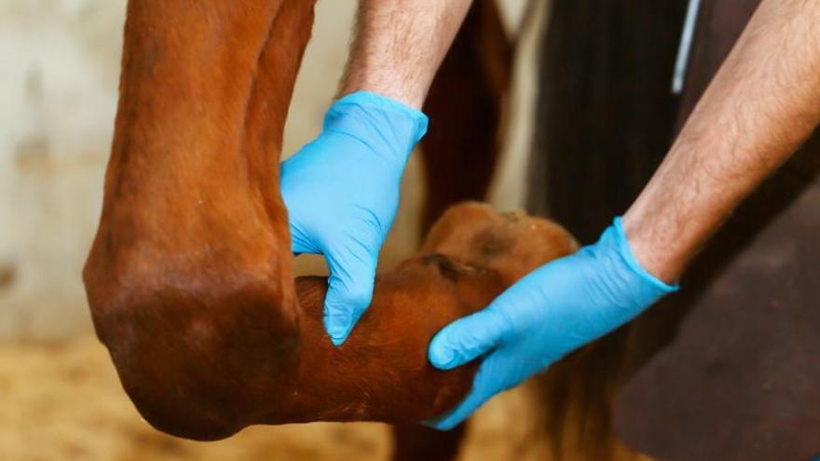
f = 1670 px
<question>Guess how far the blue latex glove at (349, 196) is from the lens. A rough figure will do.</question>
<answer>Close to 1.2m.</answer>
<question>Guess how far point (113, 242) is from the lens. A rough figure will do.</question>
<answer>Close to 1.0m.</answer>
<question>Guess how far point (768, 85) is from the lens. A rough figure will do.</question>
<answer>Close to 1.3m.</answer>
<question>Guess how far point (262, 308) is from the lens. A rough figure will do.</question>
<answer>Close to 1.0m.</answer>
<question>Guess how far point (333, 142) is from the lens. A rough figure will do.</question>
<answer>Close to 1.3m.</answer>
